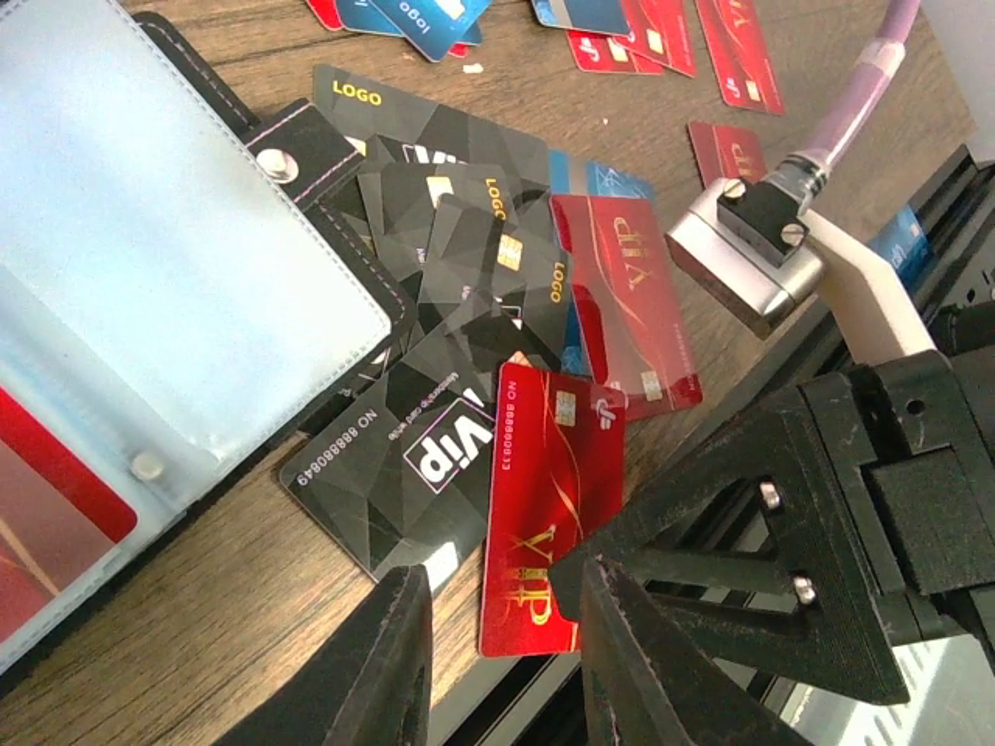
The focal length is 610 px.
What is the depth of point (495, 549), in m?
0.176
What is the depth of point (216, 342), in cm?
13.3
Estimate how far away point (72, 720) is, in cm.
12.0
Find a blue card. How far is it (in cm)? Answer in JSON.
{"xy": [432, 24], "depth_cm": 20.5}
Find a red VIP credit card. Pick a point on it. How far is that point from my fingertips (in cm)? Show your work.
Where the fingertips would meet: pixel (507, 600), depth: about 9.5 cm
Red VIP credit card: pixel (557, 473), depth: about 19.3 cm
Ahead = object depth - fingertip depth = 19.3 - 9.5 = 9.8 cm
Right of the fingertips: about 1.6 cm
Down from the fingertips: about -0.5 cm
Straight-line distance = sqrt(ahead^2 + right^2 + down^2) = sqrt(9.8^2 + 1.6^2 + (-0.5)^2) = 9.9 cm
